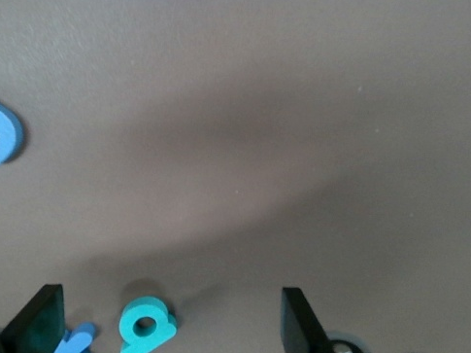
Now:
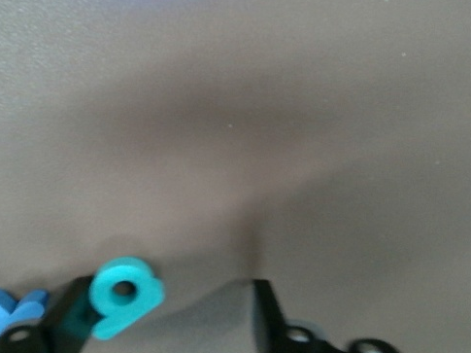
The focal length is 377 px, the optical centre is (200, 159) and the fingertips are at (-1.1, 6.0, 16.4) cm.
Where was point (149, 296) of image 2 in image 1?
[164, 329]
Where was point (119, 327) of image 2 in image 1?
out of view
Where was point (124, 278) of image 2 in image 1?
[145, 315]
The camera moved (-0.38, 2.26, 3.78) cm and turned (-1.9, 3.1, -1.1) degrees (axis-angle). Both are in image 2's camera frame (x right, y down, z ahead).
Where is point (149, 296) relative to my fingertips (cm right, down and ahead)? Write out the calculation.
In image 1: (164, 329)
Lens distortion: too large to triangulate
Depth ≈ 14.7 cm
Right of the camera = (x - centre x) × depth / focal length = (149 - 200) × 14.7 / 377 = -2.0 cm
Down from the camera = (y - centre y) × depth / focal length = (296 - 159) × 14.7 / 377 = 5.3 cm
Offset = (right, down, depth) - fingertips = (-2.0, 5.3, 14.7) - (-1.1, 6.0, 16.4) = (-0.9, -0.7, -1.7) cm
Between the fingers? yes
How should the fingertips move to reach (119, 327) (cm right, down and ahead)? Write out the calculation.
In image 1: out of view, so can't triangulate
Depth ≈ 14.9 cm
Right of the camera = (x - centre x) × depth / focal length = (119 - 200) × 14.9 / 377 = -3.2 cm
Down from the camera = (y - centre y) × depth / focal length = (327 - 159) × 14.9 / 377 = 6.6 cm
Offset = (right, down, depth) - fingertips = (-3.2, 6.6, 14.9) - (-1.1, 6.0, 16.4) = (-2.1, 0.6, -1.5) cm
Between the fingers? maybe
